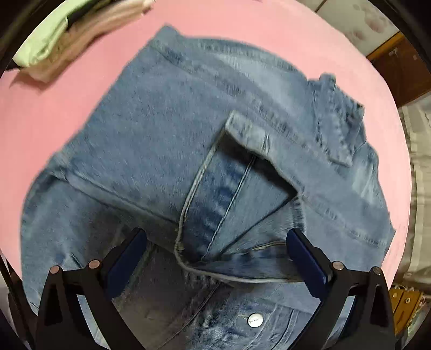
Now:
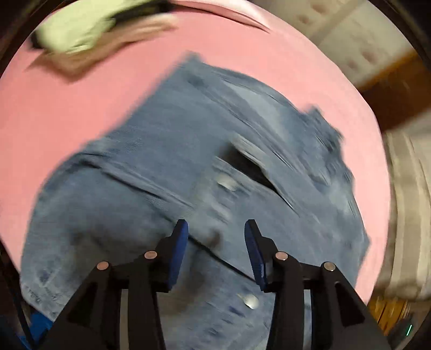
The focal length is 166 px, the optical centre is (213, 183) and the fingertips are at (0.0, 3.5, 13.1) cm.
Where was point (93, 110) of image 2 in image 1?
[60, 115]
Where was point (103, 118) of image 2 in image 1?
[73, 122]
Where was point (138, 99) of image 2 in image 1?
[104, 92]
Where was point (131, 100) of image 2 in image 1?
[99, 95]
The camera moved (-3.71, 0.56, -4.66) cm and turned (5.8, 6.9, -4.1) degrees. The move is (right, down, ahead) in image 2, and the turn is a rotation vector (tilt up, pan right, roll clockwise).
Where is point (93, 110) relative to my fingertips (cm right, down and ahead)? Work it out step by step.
In image 1: (60, 115)
Lens distortion: too large to triangulate
Depth by eye: about 15.7 cm
Right of the camera: about -15.6 cm
Down from the camera: about -9.4 cm
Offset = (right, down, depth) - fingertips = (-15.6, -9.4, 15.7) - (0.0, 3.5, 13.1) = (-15.6, -12.9, 2.6) cm
Between the fingers? no
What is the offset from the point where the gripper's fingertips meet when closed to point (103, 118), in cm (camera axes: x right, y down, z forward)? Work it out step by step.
In image 1: (73, 122)
Lens distortion: too large to triangulate
Depth by eye: about 16.0 cm
Right of the camera: about -13.5 cm
Down from the camera: about -8.0 cm
Offset = (right, down, depth) - fingertips = (-13.5, -8.0, 16.0) - (0.0, 3.5, 13.1) = (-13.5, -11.5, 2.9) cm
Between the fingers? no
